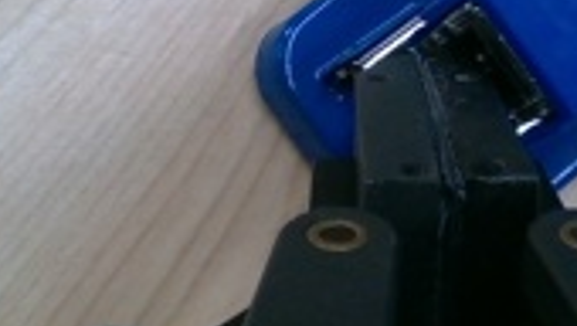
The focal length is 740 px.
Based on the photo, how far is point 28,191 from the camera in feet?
0.37

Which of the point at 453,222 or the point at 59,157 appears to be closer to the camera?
the point at 453,222

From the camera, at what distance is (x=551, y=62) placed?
9.3 centimetres

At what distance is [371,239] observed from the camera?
0.07m

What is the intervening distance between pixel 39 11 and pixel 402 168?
2.69 inches

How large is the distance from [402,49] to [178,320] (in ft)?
0.17

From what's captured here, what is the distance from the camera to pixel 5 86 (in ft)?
0.38

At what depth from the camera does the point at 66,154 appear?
4.56 inches

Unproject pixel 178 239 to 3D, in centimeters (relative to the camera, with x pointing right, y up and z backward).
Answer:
(-1.7, -1.2, -11.8)

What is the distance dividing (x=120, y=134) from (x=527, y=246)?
6.9 cm

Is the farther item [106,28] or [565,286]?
[106,28]

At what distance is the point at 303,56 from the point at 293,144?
0.02 meters

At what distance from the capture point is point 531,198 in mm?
77

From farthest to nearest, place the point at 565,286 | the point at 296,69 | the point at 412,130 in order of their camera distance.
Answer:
the point at 296,69
the point at 412,130
the point at 565,286

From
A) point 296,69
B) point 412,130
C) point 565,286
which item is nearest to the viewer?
point 565,286

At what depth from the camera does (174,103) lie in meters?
0.12

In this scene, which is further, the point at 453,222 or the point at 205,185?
the point at 205,185

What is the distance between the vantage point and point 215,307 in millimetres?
118

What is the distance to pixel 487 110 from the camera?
9.0 cm

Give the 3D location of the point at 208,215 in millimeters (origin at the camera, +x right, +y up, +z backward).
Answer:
(-12, -8, -119)

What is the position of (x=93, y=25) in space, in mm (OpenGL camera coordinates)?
(-31, 22, -119)

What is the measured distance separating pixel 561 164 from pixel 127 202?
6.8cm

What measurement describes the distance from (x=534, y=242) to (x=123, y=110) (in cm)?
7.1
